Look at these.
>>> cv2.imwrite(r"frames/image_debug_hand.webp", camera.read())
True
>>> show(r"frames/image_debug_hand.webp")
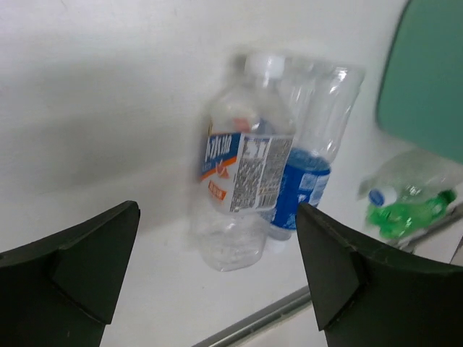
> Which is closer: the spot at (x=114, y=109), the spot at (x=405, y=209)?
The spot at (x=114, y=109)
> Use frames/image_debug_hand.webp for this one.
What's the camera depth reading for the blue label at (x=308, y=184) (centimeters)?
About 27 centimetres
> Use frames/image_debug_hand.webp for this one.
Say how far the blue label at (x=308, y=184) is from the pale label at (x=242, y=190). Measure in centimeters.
About 7 centimetres
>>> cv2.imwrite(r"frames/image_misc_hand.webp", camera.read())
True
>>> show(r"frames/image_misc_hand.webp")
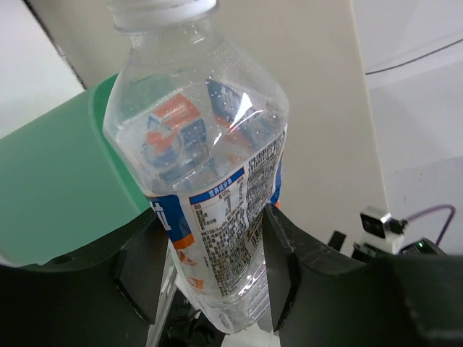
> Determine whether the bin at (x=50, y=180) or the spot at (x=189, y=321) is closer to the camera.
The bin at (x=50, y=180)
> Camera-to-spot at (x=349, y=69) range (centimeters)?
About 57 centimetres
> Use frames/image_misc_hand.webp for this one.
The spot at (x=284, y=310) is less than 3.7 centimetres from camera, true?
No
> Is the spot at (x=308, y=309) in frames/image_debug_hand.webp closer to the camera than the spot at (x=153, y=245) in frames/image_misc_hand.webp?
No
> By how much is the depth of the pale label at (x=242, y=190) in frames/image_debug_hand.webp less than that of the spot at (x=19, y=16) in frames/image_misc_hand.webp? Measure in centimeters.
29 centimetres
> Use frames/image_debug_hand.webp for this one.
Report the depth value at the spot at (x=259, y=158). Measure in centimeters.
About 23 centimetres
